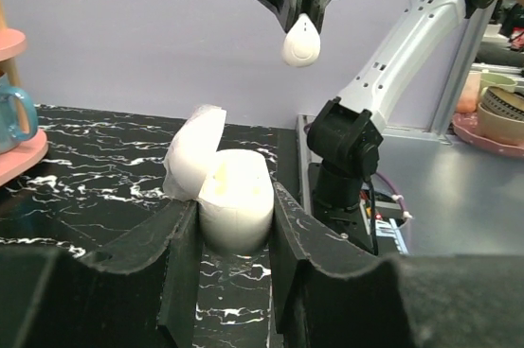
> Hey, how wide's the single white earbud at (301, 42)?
1.5 cm
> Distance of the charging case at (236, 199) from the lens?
10.9 cm
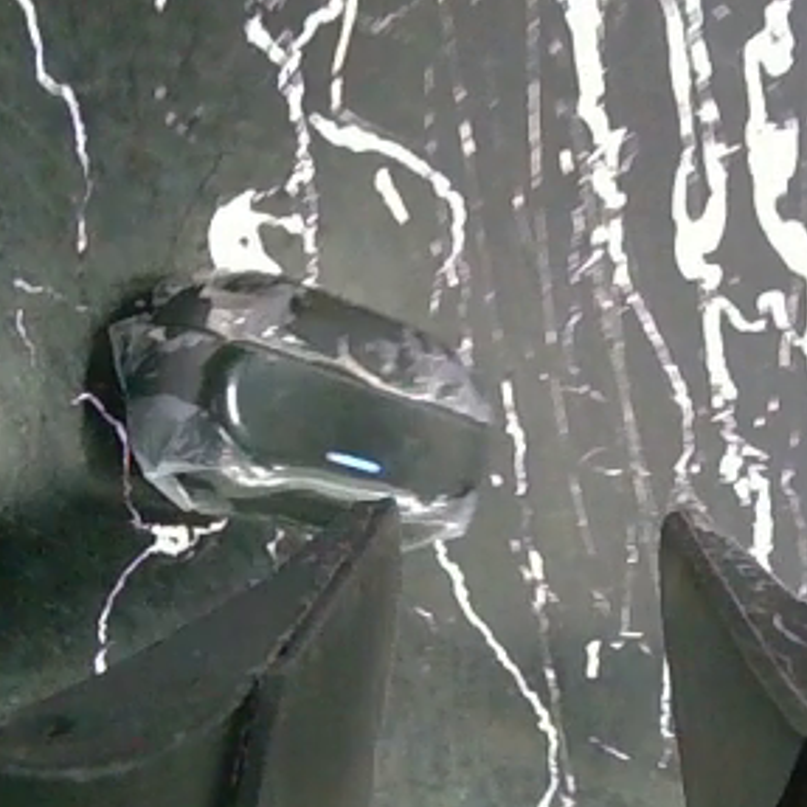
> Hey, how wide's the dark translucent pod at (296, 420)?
3.7 cm
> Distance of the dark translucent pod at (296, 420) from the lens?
16.9 cm
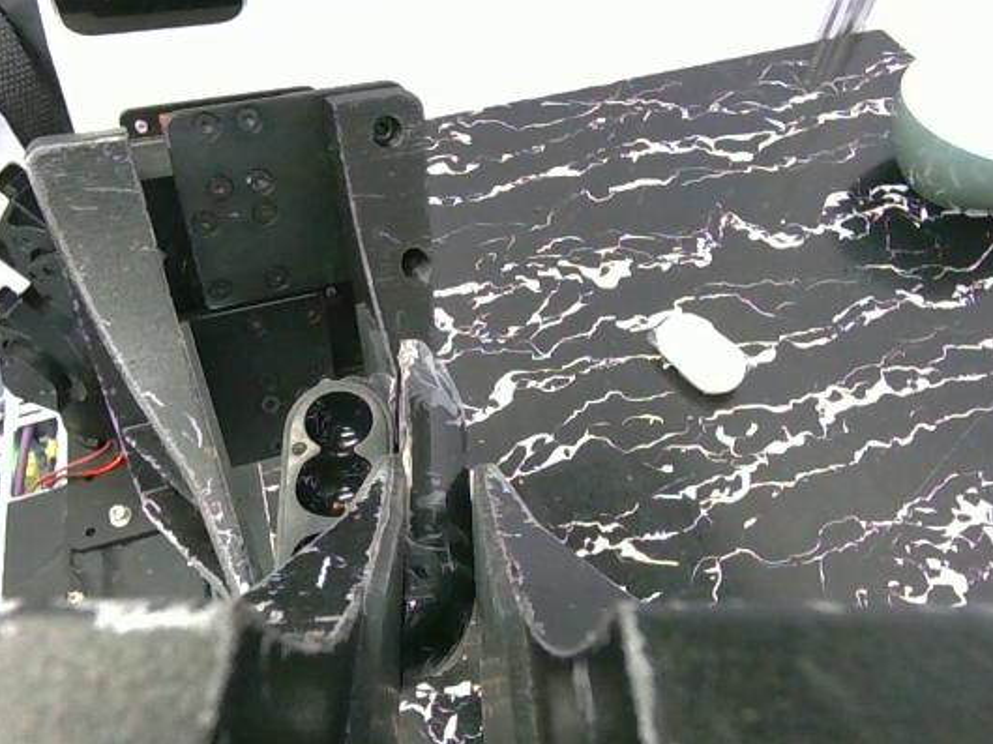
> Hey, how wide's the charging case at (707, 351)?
4.1 cm
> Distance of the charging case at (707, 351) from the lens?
50.8 cm
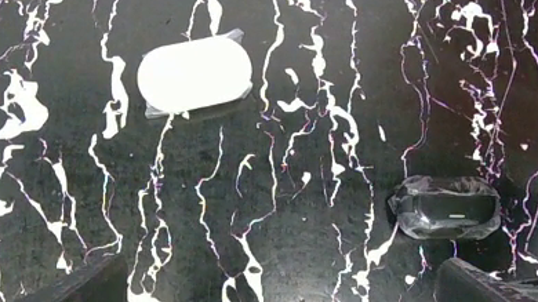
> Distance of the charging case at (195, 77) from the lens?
31.6 cm
